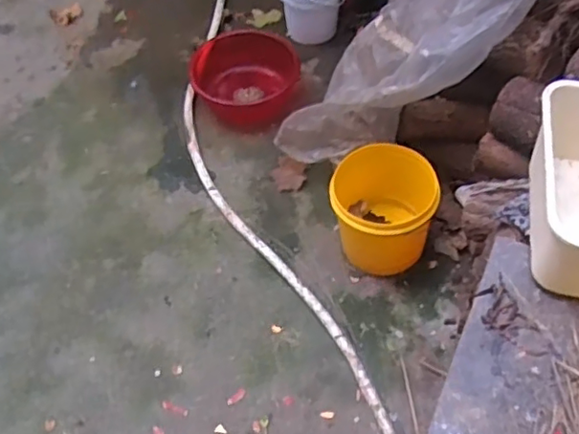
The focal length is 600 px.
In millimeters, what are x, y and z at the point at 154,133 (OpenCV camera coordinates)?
(-409, -254, 1821)

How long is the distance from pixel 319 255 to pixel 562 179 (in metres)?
0.640

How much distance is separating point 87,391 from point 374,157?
0.886m

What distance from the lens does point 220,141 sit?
1.754 meters

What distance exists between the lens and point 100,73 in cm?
193.4

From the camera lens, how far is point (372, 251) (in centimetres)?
148.9

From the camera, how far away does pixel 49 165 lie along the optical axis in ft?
5.732

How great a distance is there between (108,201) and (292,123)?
55.0 cm

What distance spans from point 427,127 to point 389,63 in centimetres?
21.5

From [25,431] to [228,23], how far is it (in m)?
1.396

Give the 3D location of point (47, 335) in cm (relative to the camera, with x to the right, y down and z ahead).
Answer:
(-58.6, 28.6, 145.6)

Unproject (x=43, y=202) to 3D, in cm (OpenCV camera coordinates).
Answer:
(-68.5, -4.1, 167.6)

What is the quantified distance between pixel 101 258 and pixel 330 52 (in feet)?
3.277

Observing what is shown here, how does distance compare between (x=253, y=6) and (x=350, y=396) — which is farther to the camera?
(x=253, y=6)

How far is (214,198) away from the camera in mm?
1655

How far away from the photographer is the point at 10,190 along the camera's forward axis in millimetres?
1681

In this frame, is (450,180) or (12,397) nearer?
(12,397)

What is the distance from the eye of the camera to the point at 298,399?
4.439 feet

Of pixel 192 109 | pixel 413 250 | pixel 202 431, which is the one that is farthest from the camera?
pixel 192 109

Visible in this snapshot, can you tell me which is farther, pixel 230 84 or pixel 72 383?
pixel 230 84

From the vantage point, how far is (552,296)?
3.333 feet

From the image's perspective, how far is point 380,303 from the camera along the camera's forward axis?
4.921 feet

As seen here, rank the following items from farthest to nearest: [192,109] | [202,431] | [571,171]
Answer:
1. [192,109]
2. [202,431]
3. [571,171]
